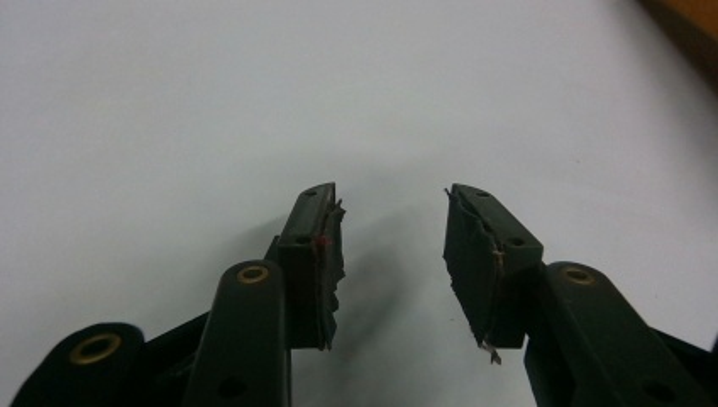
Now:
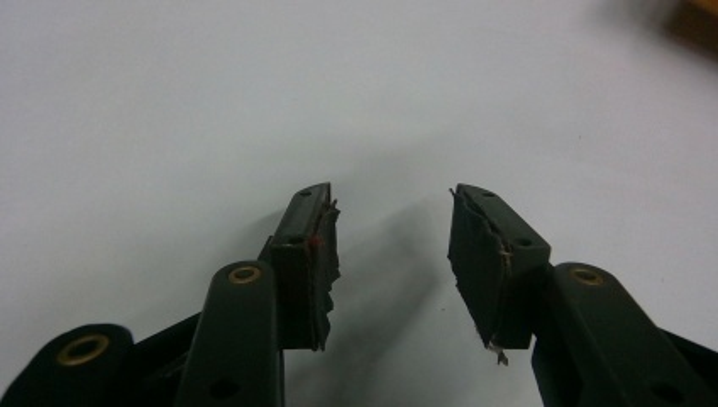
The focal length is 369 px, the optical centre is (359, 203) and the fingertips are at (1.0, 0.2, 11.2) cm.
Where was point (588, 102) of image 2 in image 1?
[586, 130]
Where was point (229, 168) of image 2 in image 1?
[230, 180]
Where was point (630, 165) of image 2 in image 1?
[627, 189]
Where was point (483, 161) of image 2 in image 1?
[482, 181]
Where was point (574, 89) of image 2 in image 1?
[573, 117]
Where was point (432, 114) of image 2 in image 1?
[433, 135]
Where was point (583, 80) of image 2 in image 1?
[582, 109]
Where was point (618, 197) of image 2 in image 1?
[615, 218]
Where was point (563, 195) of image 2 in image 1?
[561, 215]
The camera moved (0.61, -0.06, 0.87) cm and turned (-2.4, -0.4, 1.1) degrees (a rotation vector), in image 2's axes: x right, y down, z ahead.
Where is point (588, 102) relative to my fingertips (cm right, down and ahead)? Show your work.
Same point in image 1: (586, 130)
Lens distortion: small
Without the rotation = (586, 130) rotated by (2.4, 0.4, -1.1) degrees = (590, 109)
Disparity in y = 109 - 102 = 7 px, too small to triangulate
Depth ≈ 15.2 cm
Right of the camera = (x - centre x) × depth / focal length = (588 - 359) × 15.2 / 369 = 9.4 cm
Down from the camera = (y - centre y) × depth / focal length = (102 - 203) × 15.2 / 369 = -4.2 cm
Offset = (right, down, depth) - fingertips = (9.4, -4.2, 15.2) - (1.0, 0.2, 11.2) = (8.4, -4.4, 4.0) cm
Between the fingers? no
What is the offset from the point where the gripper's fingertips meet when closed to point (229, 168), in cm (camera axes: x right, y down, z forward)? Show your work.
Same point in image 1: (230, 180)
Lens distortion: small
Without the rotation = (230, 180) rotated by (2.4, 0.4, -1.1) degrees = (232, 167)
Disparity in x = 232 - 229 = 3 px, too small to triangulate
Depth ≈ 12.9 cm
Right of the camera = (x - centre x) × depth / focal length = (229 - 359) × 12.9 / 369 = -4.5 cm
Down from the camera = (y - centre y) × depth / focal length = (168 - 203) × 12.9 / 369 = -1.2 cm
Offset = (right, down, depth) - fingertips = (-4.5, -1.2, 12.9) - (1.0, 0.2, 11.2) = (-5.5, -1.4, 1.7) cm
Between the fingers? no
